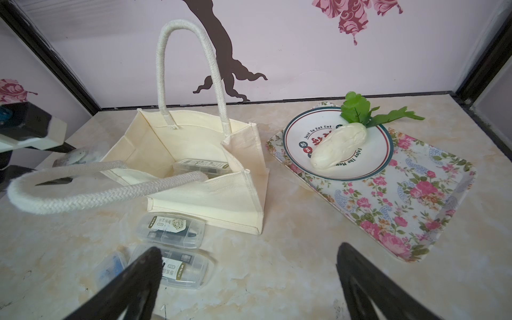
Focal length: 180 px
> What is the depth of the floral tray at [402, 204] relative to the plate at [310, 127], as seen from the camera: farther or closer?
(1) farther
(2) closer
(2) closer
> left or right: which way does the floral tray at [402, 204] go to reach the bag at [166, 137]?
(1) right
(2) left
(2) left
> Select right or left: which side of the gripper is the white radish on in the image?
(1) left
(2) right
(2) right
